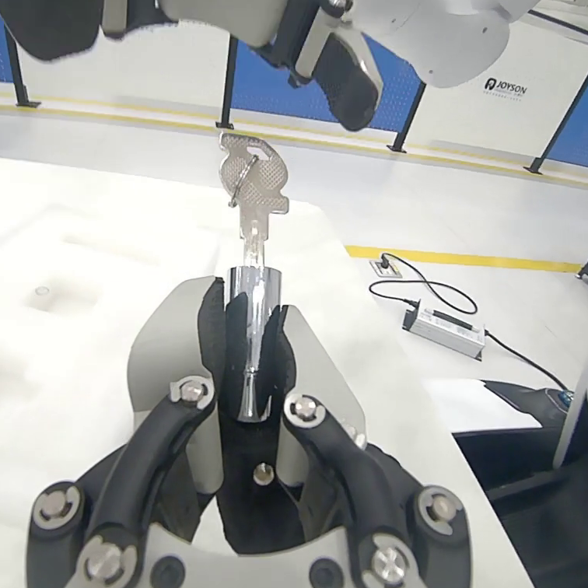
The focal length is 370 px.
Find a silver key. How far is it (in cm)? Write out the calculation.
Position in the image: (256, 180)
Opposite edges: (251, 136), (258, 266)
Size in pixels = sqrt((258 - 251)^2 + (266 - 136)^2) = 130 px
True size: about 4.7 cm
Distance from the camera = focal length * true size / size in pixels = 370 * 4.7 / 130 = 13.4 cm
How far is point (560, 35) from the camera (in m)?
2.637
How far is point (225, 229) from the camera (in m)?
0.507
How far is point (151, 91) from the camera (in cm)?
272.7
